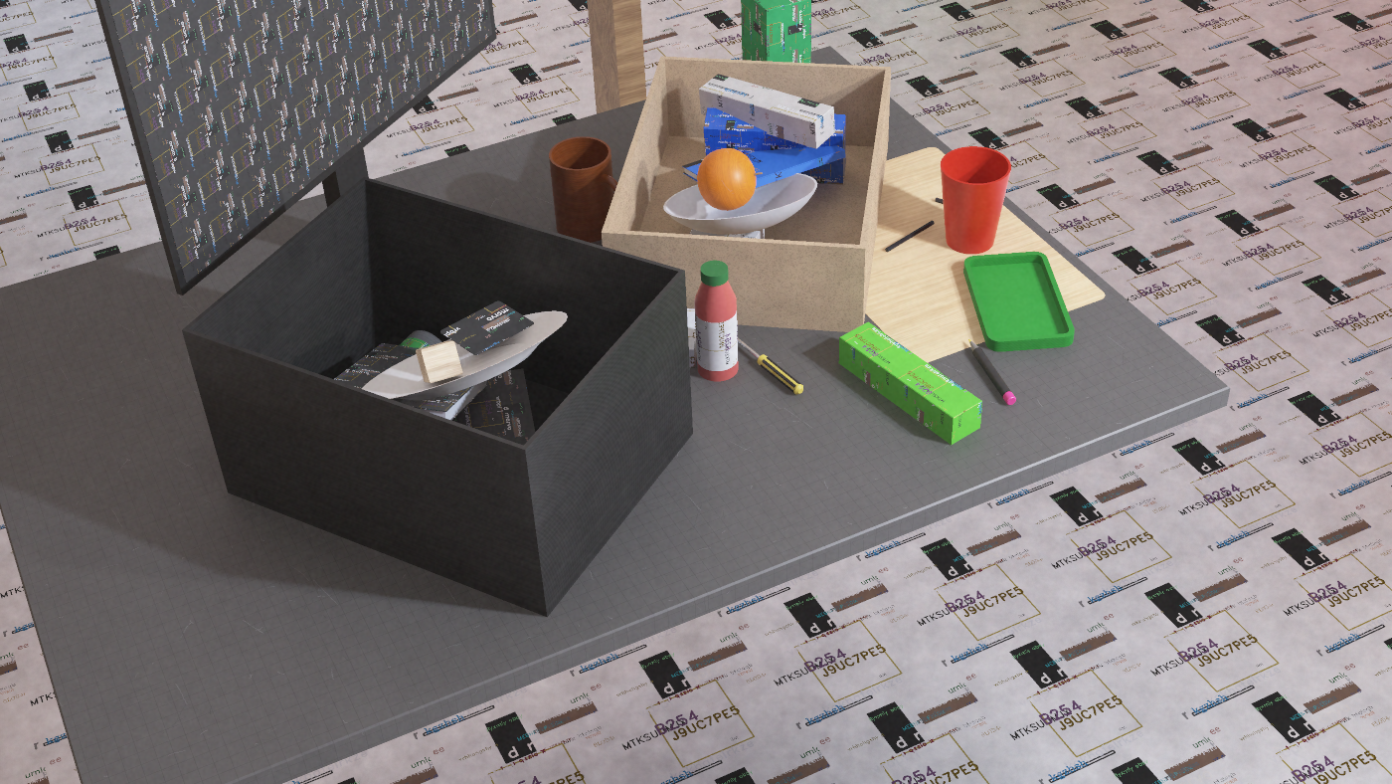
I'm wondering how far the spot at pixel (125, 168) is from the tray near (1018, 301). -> 2.39 m
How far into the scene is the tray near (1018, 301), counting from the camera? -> 2.09 m
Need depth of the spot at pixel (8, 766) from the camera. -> 2.59 m
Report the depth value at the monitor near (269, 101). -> 1.95 m
